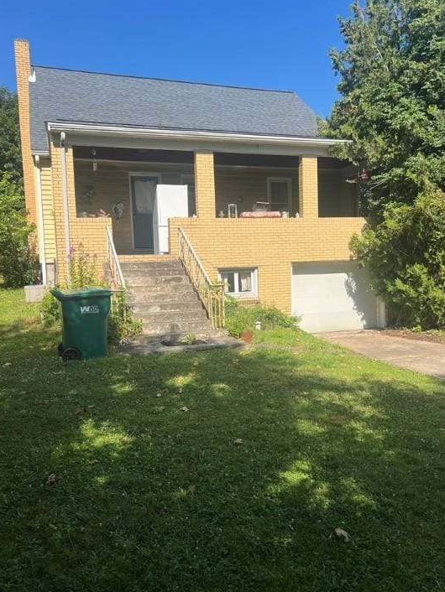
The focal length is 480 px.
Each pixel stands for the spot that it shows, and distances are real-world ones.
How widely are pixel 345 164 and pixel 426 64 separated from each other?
12.2ft

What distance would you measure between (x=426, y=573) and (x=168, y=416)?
2.58m

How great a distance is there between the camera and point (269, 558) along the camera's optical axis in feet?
8.36

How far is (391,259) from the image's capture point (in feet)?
38.2

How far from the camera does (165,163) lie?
1351 cm

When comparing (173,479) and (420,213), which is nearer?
(173,479)

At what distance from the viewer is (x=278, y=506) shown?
3029 millimetres

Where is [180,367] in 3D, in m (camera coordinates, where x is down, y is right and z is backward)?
(0.95, -0.55, -6.38)

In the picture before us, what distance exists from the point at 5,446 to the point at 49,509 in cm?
107

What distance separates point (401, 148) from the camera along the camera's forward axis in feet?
37.6

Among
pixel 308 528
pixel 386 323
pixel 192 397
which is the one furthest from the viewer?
pixel 386 323

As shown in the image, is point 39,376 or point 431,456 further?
point 39,376

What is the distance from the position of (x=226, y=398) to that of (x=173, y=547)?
2.55 metres

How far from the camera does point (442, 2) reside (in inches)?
470

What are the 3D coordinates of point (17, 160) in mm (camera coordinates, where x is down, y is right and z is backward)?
(-9869, -14947, -35306)

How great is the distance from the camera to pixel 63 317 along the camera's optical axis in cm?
679

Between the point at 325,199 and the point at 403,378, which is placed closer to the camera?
the point at 403,378

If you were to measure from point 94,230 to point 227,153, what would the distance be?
3.90 m

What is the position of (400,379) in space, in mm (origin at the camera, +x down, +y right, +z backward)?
(1169, 2496, -6716)

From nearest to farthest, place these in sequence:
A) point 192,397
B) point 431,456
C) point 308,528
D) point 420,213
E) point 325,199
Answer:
point 308,528 → point 431,456 → point 192,397 → point 420,213 → point 325,199

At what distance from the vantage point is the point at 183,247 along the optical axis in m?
10.7

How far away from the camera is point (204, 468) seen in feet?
11.4

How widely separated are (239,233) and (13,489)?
897 centimetres
